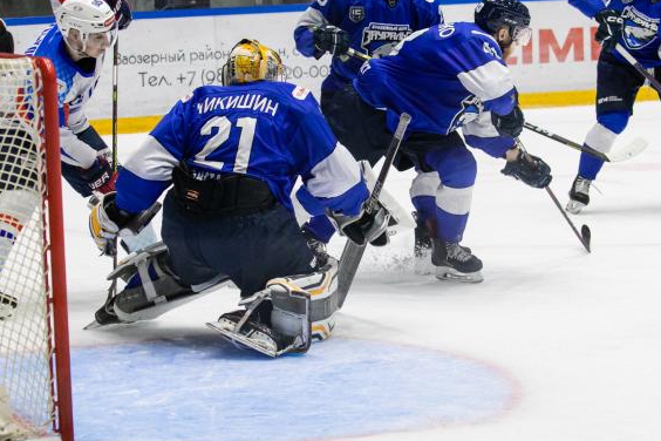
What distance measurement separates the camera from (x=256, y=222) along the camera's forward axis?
6658 millimetres

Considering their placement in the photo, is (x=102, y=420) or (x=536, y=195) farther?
(x=536, y=195)

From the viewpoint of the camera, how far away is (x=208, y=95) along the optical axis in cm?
666

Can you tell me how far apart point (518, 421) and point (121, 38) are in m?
12.1

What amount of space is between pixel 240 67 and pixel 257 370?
2.60ft

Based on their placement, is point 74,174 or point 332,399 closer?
point 332,399

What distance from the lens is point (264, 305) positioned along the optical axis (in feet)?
21.6

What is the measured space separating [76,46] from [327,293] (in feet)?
4.79

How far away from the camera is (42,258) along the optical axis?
5290 millimetres

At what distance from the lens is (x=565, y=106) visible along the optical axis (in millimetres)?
19154

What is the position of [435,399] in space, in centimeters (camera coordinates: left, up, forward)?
(-22, -37, 583)

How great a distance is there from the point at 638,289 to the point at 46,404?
9.63 feet

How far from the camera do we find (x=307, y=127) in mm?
6671

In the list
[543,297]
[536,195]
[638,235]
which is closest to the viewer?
[543,297]

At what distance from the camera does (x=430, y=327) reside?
7317 millimetres

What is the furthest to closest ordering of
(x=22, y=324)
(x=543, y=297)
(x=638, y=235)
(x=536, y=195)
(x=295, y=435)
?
(x=536, y=195), (x=638, y=235), (x=543, y=297), (x=22, y=324), (x=295, y=435)

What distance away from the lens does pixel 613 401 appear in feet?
18.9

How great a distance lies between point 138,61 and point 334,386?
37.8 feet

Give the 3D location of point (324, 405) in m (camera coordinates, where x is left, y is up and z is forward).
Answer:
(0.01, -0.38, 5.75)

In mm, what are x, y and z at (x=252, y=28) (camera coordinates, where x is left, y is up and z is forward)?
(507, 1246, 18135)

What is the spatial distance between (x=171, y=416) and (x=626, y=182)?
7.27 m

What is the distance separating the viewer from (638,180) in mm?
12769
